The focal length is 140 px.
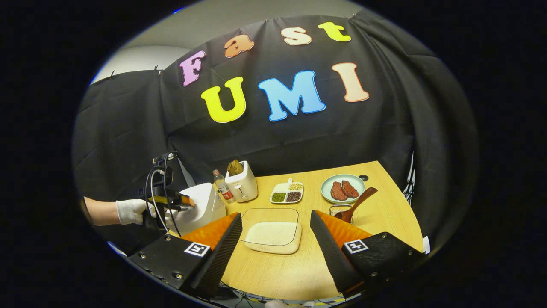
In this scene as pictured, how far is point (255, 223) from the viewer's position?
1.640 feet

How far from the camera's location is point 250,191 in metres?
0.656

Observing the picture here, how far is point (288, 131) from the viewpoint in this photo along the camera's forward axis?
0.813m

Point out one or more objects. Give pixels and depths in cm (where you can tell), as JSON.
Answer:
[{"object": "wooden spoon", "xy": [358, 202], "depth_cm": 31.2}, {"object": "chopstick holder", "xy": [340, 210]}]

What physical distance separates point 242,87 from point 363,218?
961 mm

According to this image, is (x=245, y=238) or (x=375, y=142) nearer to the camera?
(x=245, y=238)

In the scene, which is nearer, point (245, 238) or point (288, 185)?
point (245, 238)

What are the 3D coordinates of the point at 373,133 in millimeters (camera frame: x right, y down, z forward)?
(613, -162, 688)

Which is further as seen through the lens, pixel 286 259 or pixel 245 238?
pixel 245 238

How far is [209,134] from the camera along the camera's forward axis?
892mm

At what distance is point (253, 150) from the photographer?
0.901 m

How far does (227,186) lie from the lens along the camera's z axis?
66.3cm

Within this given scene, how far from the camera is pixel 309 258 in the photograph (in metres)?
0.302

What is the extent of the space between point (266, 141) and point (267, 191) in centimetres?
34.4

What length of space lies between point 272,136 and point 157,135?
0.981m

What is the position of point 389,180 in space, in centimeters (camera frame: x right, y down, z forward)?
(54.4, 12.8, 47.9)

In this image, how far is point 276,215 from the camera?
50.5cm

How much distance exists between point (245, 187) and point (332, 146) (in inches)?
22.35
